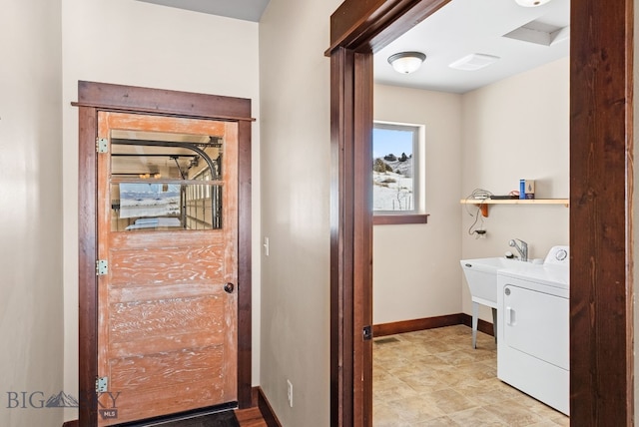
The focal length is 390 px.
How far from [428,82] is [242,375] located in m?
3.20

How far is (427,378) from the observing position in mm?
3104

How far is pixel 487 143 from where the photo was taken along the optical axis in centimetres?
397

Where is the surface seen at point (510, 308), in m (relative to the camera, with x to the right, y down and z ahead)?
(1.39, 0.69, 2.81)

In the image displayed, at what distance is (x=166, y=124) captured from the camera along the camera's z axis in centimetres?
255

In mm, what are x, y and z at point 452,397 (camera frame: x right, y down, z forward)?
(959, 1325, 2787)

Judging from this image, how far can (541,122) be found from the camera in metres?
3.14

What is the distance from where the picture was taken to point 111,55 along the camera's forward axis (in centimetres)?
242

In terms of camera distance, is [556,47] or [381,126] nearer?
[556,47]

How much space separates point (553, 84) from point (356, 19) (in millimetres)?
2524

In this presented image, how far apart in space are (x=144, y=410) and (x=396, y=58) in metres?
3.13

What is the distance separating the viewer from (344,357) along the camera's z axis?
1.50m

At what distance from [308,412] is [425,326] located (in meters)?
2.71

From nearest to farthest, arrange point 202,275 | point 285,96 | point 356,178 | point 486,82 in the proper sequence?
point 356,178 < point 285,96 < point 202,275 < point 486,82

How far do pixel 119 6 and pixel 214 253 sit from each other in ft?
5.52

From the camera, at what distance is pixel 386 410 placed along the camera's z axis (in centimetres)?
265

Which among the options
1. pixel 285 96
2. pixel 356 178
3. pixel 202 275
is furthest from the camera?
pixel 202 275

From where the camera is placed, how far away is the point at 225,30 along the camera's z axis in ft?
8.80

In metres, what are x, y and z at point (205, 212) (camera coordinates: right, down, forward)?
(-0.79, -0.01, 2.66)

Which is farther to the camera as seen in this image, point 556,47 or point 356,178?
point 556,47

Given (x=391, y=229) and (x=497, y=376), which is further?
(x=391, y=229)

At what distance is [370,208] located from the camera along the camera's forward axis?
1.55 meters

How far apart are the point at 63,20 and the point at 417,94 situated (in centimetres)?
319
